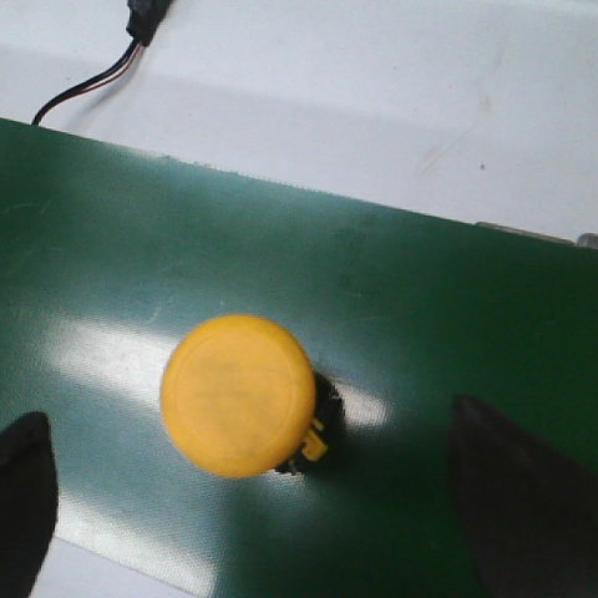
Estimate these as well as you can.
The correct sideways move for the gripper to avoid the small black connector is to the right.
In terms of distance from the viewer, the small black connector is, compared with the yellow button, farther.
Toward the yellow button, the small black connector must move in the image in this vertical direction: down.
